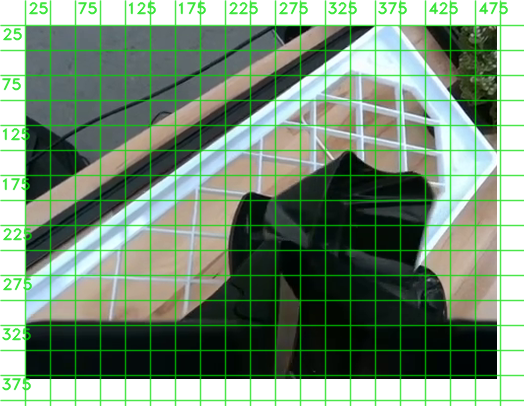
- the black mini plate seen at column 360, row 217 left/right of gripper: right
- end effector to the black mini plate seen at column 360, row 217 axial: 0.01 metres
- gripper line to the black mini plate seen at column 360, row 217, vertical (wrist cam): 0.01 metres up
